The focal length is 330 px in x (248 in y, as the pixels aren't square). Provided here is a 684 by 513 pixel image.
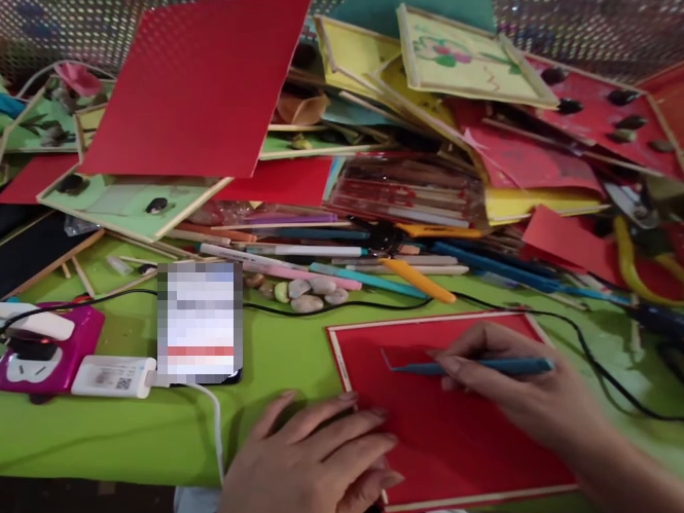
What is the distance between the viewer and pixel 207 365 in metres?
0.243

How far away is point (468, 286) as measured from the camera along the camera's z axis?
0.379 m

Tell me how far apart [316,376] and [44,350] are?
0.729 ft

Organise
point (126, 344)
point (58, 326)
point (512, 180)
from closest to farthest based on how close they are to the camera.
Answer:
point (58, 326) < point (126, 344) < point (512, 180)

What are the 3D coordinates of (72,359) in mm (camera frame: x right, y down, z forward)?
(-212, 108, 204)

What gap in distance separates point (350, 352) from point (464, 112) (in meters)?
0.319

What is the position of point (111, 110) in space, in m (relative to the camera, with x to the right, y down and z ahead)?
(-0.236, -0.201, 0.314)

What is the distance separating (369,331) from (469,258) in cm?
14.8

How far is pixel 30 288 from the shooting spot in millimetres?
252

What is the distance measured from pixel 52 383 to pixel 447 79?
47.9cm

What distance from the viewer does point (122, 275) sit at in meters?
0.289

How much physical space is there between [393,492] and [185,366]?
0.198 meters

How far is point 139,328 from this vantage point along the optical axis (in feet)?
0.847

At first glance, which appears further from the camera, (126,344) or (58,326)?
(126,344)

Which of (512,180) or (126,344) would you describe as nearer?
(126,344)

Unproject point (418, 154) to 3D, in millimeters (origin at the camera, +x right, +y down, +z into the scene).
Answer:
(74, -144, 410)

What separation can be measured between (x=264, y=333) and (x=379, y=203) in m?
0.224

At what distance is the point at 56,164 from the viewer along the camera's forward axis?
1.173ft

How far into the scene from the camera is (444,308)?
350 millimetres

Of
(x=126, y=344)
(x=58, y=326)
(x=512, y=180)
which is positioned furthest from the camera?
(x=512, y=180)

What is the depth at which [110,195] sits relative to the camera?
0.957ft

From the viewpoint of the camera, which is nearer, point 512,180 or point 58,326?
point 58,326

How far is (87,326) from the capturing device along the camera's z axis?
226mm
